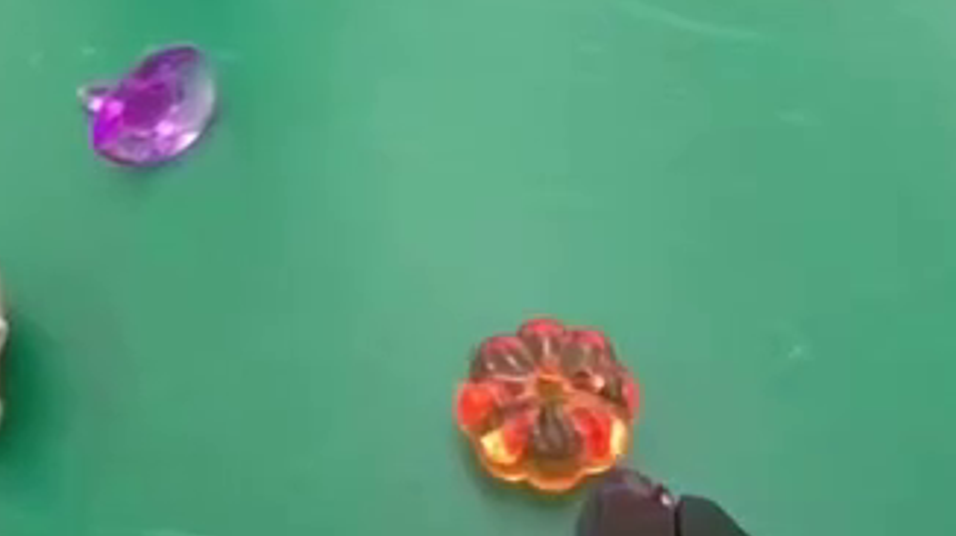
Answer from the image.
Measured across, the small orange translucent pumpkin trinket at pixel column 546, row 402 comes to 0.024 meters.
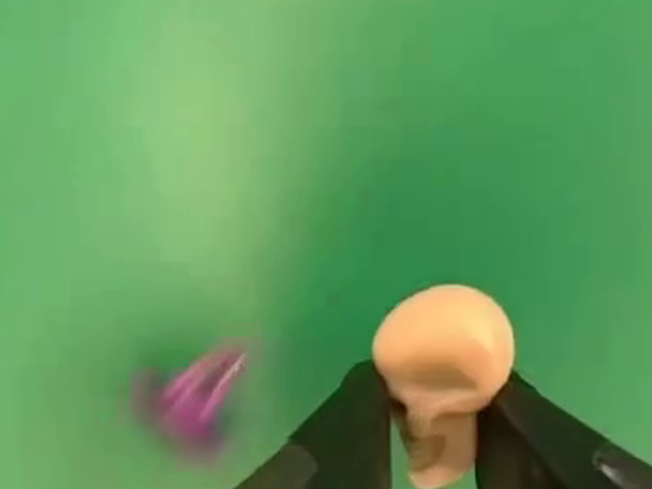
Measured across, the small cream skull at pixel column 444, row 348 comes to 0.018 meters.
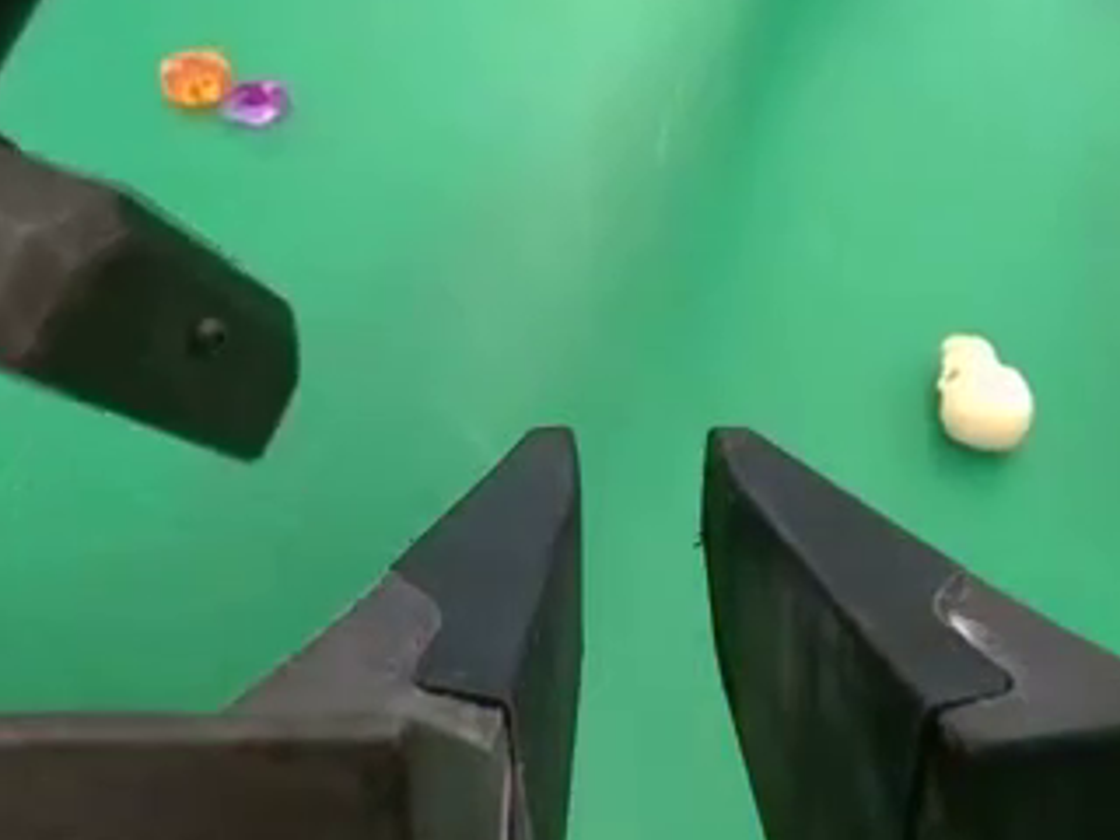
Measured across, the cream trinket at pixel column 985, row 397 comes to 0.023 meters.
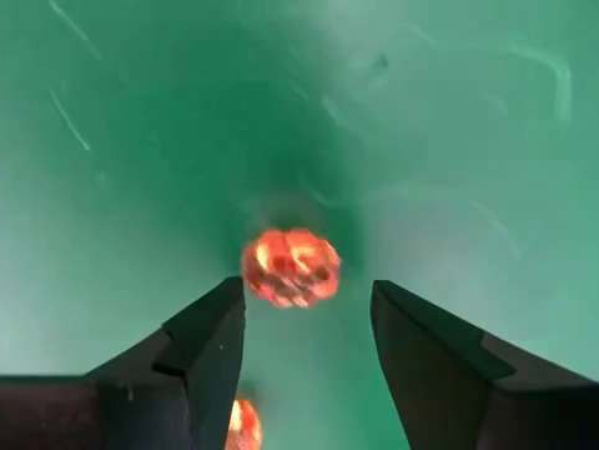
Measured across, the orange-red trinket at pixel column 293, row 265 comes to 0.026 meters.
